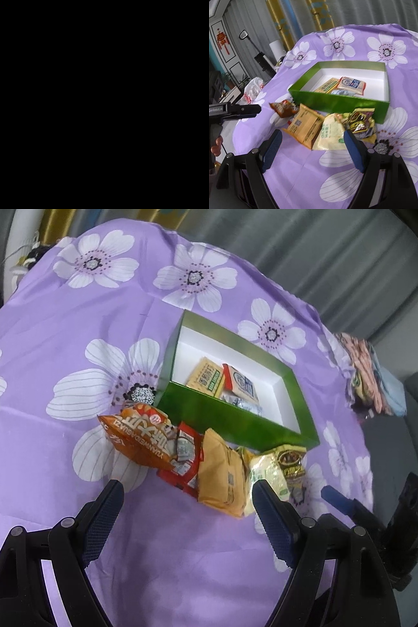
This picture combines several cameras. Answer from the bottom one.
Seen from the camera, the green box at column 233, row 415 lies at a depth of 236 mm.
The distance from the camera to the spot at column 286, row 424 is 390 mm.
Looking through the camera, the spot at column 222, row 489 is about 189 mm away.
The distance from the spot at column 293, row 277 to the green box at column 233, row 415 is 1058 mm.
The camera is separated from the spot at column 195, row 269 by 435 mm.
